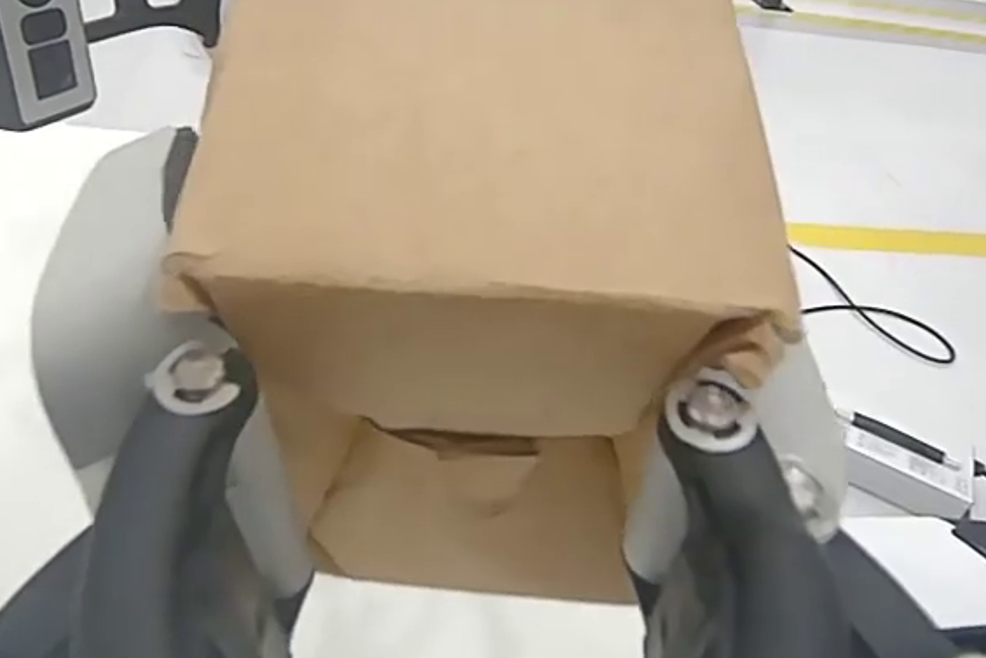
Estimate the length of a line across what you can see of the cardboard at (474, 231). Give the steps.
Physical size ~ 6.9 cm
Edge pixels: (179, 205), (788, 259)
Size in pixels = sqrt((788 - 179)**2 + (259 - 205)**2) = 611 px
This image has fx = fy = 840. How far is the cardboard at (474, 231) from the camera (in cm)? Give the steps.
Depth = focal length * physical size / size in pixels = 840 * 6.9 / 611 = 9.5 cm
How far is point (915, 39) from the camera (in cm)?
331.4
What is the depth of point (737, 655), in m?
0.069
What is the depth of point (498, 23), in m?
0.110
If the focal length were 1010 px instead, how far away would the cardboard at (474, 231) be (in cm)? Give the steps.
Depth = focal length * physical size / size in pixels = 1010 * 6.9 / 611 = 11.4 cm
